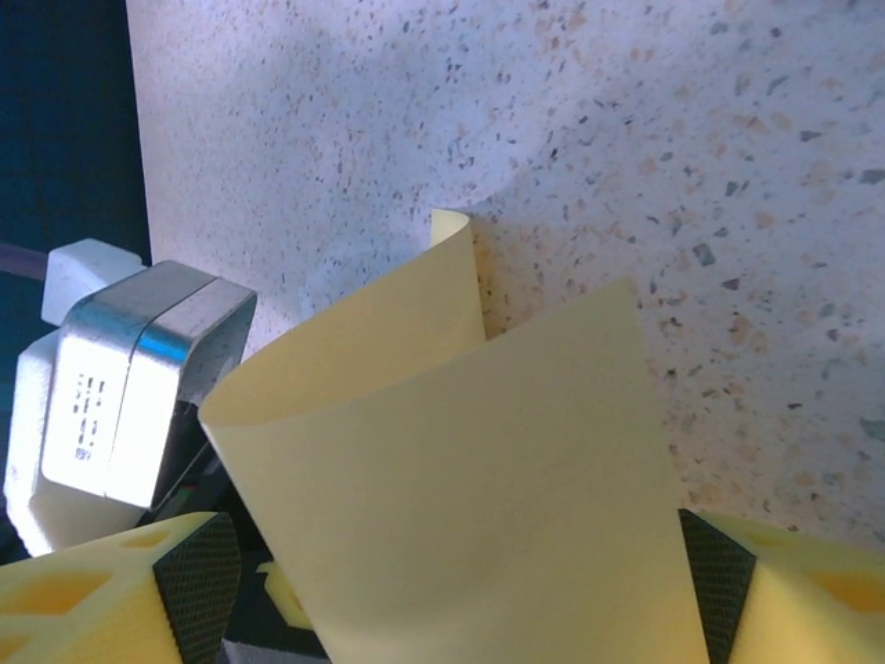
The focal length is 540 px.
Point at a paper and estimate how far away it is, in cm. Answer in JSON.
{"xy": [459, 497], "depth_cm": 6.2}
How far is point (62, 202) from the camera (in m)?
0.56
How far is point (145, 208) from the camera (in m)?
0.59
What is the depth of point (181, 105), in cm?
40.7
